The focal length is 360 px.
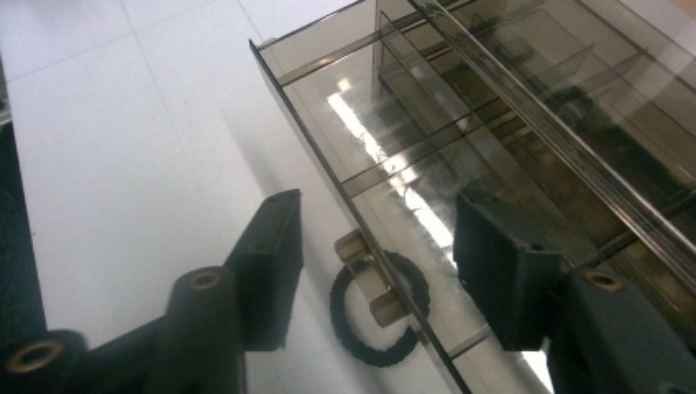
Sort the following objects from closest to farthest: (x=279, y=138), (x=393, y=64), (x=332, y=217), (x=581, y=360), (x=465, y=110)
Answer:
(x=581, y=360)
(x=465, y=110)
(x=393, y=64)
(x=332, y=217)
(x=279, y=138)

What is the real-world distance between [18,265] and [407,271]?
241 mm

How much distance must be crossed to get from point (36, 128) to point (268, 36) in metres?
0.188

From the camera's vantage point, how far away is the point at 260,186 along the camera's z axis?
23.7 cm

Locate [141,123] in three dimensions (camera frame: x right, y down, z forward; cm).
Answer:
(-15.2, -5.4, 26.3)

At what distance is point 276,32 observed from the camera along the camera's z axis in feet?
0.968

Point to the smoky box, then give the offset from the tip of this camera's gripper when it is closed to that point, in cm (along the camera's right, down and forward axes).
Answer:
(427,155), offset (4.0, -3.2, 10.7)

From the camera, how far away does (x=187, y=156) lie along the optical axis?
0.818 ft

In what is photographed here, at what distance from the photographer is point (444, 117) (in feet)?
0.595

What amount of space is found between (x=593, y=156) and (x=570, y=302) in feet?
0.256

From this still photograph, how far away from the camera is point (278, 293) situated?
0.074 meters

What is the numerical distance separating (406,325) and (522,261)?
13.9 cm

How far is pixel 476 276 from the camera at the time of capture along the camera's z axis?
89 mm

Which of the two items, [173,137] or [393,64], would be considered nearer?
[393,64]

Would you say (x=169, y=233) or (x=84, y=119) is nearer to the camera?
(x=169, y=233)

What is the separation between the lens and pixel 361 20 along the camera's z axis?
0.174 metres

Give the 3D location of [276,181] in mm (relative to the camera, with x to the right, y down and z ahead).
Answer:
(-47, -10, 238)

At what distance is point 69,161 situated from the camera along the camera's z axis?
25.2 cm
